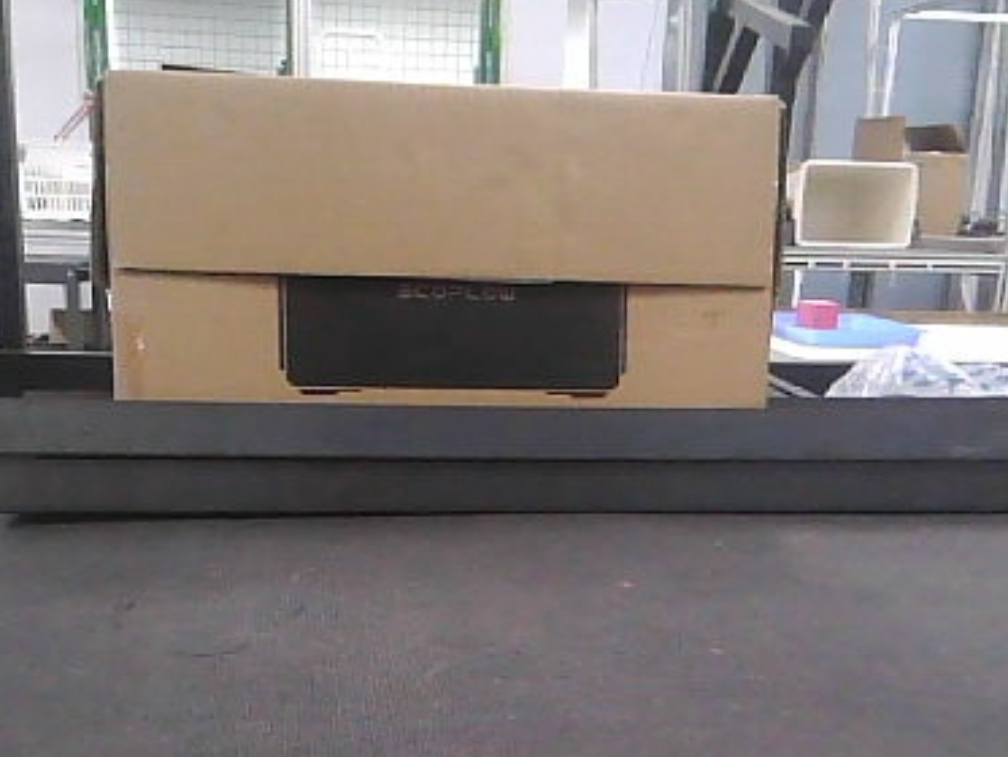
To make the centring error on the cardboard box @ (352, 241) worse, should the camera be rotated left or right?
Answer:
Right.
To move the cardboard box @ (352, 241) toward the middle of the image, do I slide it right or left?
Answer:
Right.
